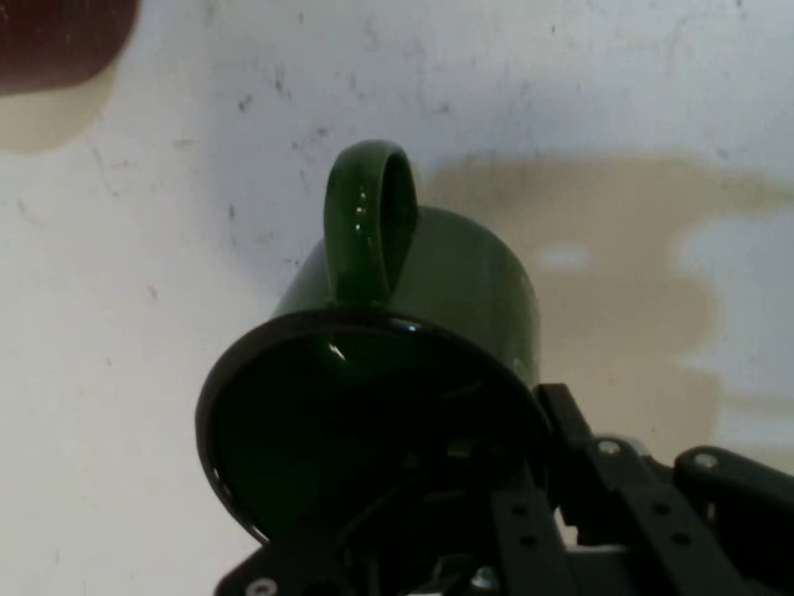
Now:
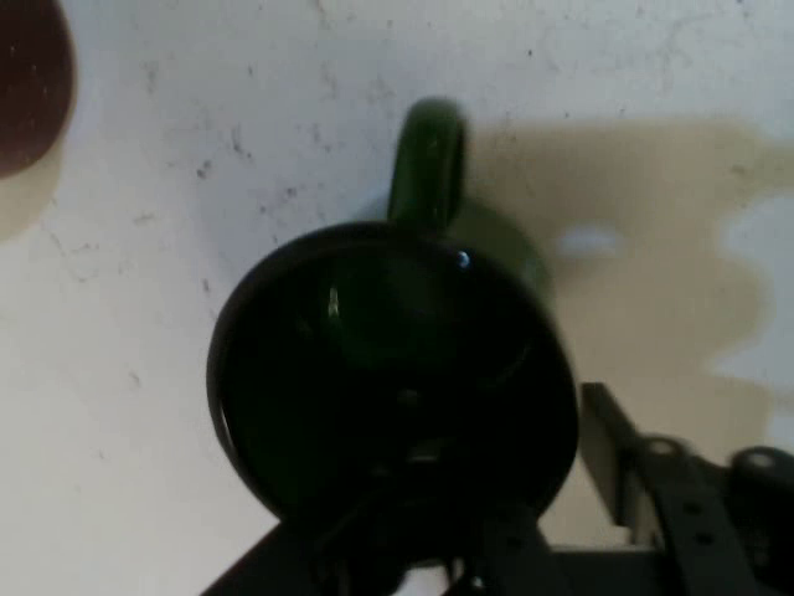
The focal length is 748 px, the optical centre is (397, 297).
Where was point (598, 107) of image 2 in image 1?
[606, 84]
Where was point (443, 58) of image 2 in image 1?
[476, 25]
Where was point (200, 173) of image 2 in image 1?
[241, 106]
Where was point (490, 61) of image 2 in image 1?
[517, 32]
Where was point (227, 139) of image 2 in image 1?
[271, 77]
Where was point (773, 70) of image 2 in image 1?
[760, 68]
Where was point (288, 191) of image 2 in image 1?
[320, 131]
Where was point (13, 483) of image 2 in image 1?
[18, 384]
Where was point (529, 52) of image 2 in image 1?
[552, 29]
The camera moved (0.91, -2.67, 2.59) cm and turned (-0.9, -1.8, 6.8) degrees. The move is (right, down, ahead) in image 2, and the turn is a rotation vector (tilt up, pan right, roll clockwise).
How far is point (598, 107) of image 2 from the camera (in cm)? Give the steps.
Match in image 1: (606, 84)
Lens distortion: small
With the camera's turn undone = (606, 84) rotated by (0.9, 1.8, -6.8) degrees = (605, 44)
Parallax in y = 44 − 107 = -63 px
Pixels from centre = 44 − 297 = -253 px
Depth = (focal length × move down − pixels from centre × move ahead) ÷ parallax = (748 × (-2.67) − (-253) × 2.59) ÷ (-63) = (-1997.16 − (-655.27)) ÷ (-63) = -1341.89 ÷ (-63) = 21.3 cm
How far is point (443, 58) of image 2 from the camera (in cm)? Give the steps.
Match in image 1: (476, 25)
Lens distortion: small
With the camera's turn undone = (476, 25) rotated by (0.9, 1.8, -6.8) degrees = (467, 2)
Parallax in y = 2 − 58 = -56 px
Pixels from centre = 2 − 297 = -295 px
Depth = (focal length × move down − pixels from centre × move ahead) ÷ parallax = (748 × (-2.67) − (-295) × 2.59) ÷ (-56) = (-1997.16 − (-764.05)) ÷ (-56) = -1233.11 ÷ (-56) = 22.0 cm
